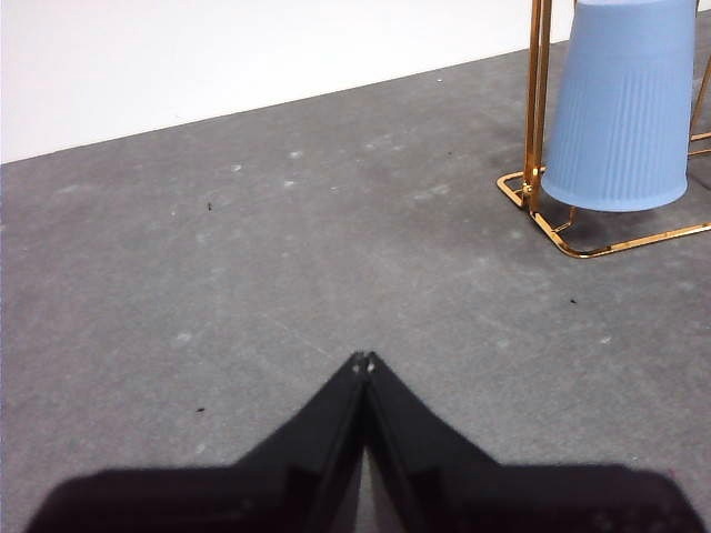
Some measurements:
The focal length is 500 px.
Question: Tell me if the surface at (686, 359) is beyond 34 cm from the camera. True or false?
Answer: false

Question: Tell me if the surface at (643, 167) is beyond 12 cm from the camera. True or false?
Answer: true

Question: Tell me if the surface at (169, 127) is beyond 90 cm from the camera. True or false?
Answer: false

